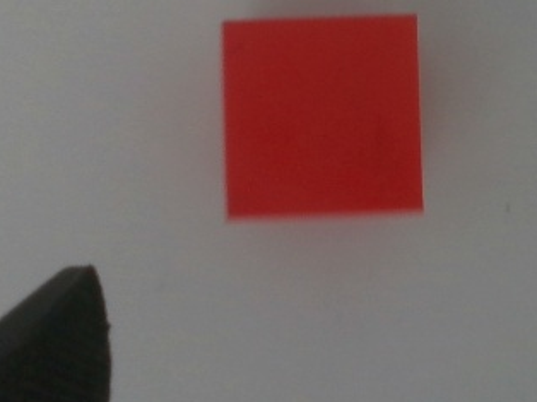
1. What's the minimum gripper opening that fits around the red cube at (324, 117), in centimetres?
Looks like 4.9 centimetres.
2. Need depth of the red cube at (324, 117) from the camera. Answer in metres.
0.193 metres or so.
